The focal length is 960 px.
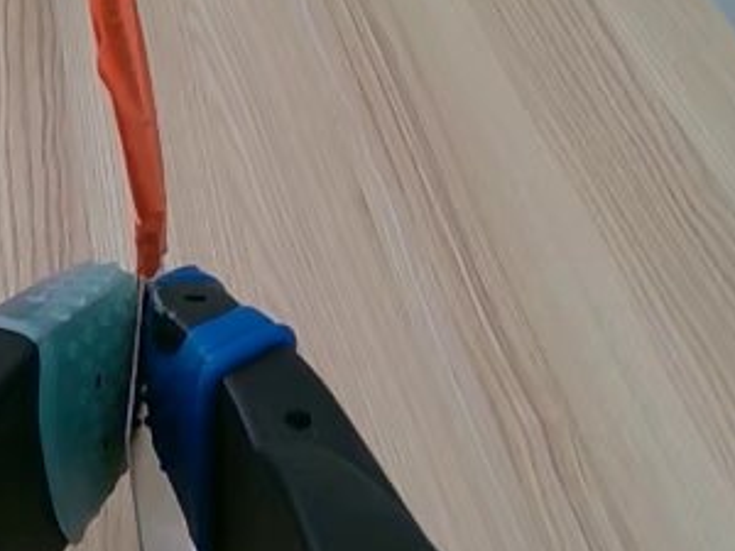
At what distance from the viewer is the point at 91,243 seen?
462mm

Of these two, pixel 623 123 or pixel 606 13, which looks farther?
pixel 606 13

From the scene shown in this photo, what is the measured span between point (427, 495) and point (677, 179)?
0.759 feet

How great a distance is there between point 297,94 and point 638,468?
0.264m

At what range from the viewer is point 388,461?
413 millimetres

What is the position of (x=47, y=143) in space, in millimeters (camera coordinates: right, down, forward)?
(-171, -71, 497)

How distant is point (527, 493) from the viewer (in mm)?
412

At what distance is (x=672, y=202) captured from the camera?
1.699 feet

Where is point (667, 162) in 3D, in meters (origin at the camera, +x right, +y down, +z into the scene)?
(0.157, -0.060, 0.535)

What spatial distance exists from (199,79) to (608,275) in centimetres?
24.3

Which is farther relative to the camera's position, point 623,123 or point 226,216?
point 623,123

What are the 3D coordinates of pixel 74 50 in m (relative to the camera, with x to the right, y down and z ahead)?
(-0.170, -0.131, 0.540)

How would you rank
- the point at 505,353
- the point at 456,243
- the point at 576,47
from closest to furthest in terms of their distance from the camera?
the point at 505,353 → the point at 456,243 → the point at 576,47

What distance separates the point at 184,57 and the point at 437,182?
0.539ft

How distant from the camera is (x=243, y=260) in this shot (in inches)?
18.38

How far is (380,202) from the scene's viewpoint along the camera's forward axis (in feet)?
1.633

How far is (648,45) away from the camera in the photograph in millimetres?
590

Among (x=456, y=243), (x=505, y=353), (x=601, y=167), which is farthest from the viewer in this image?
(x=601, y=167)

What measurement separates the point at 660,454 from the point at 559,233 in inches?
4.81

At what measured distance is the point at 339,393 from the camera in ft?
1.412

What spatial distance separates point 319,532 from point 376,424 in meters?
0.351

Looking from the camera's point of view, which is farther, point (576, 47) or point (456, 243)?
point (576, 47)

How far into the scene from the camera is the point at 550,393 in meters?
0.443
